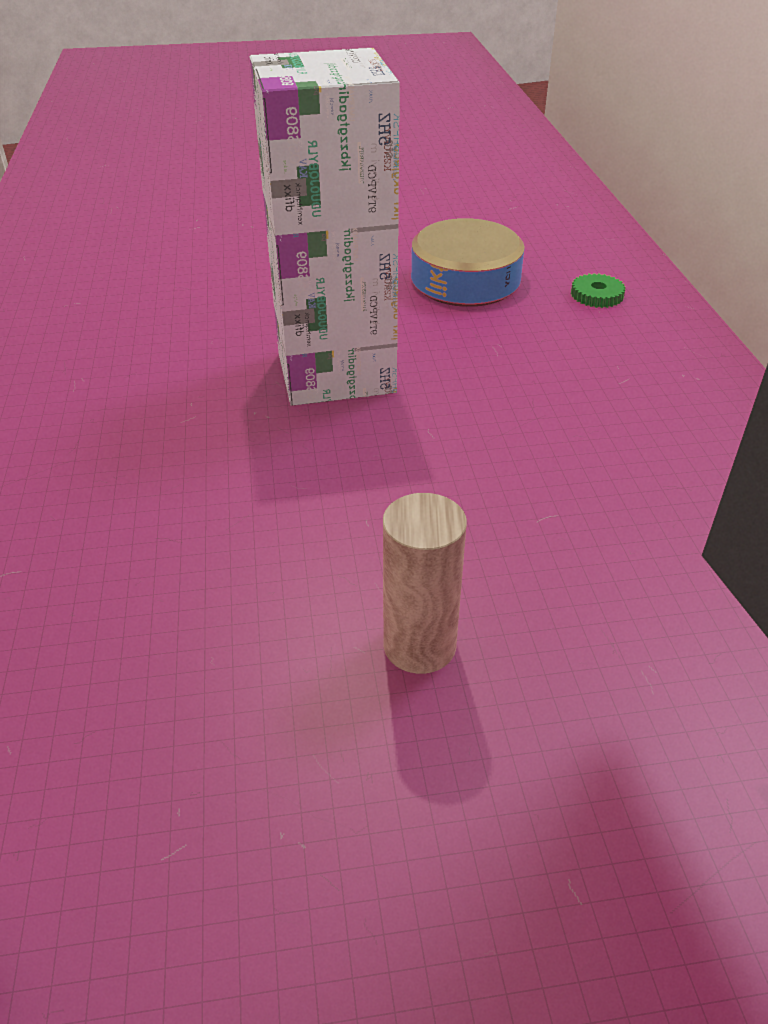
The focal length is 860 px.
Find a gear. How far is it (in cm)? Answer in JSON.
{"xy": [598, 290], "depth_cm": 64.6}
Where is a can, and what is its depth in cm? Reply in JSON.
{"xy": [467, 262], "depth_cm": 62.1}
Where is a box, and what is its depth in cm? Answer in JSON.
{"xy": [331, 218], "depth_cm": 47.3}
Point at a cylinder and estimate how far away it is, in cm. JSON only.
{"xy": [422, 580], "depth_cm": 35.1}
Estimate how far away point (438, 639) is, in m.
0.38
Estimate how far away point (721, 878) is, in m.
0.32
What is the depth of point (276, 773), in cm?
35.5
